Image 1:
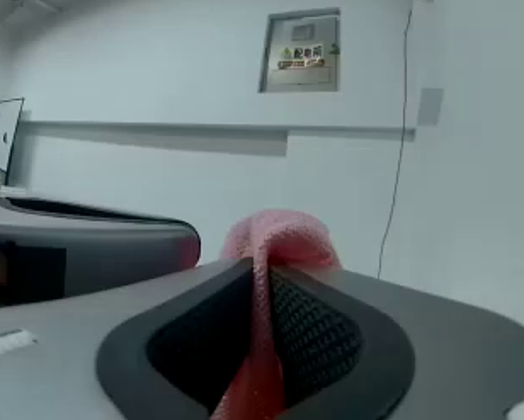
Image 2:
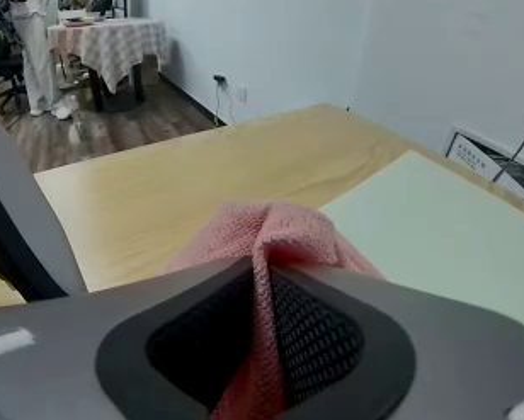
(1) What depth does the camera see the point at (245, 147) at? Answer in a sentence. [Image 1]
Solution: It's about 1.56 m away.
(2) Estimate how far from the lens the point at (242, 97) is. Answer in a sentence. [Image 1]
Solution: It's about 1.40 m away.
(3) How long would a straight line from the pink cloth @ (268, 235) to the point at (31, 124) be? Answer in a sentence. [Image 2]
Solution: My estimate is 2.61 m.
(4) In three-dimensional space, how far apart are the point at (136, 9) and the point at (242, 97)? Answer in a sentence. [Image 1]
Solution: It comes to 1.54 m.
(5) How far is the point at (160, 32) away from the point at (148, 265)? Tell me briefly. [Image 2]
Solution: Around 2.17 m, point to point.
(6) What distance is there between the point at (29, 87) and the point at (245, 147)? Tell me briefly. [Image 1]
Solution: Around 3.26 m.
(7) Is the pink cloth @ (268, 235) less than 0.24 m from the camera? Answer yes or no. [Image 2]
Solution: Yes
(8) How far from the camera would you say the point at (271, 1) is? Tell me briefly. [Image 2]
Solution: Estimated at 0.95 m.
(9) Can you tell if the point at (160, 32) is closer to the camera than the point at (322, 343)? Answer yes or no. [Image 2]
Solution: No
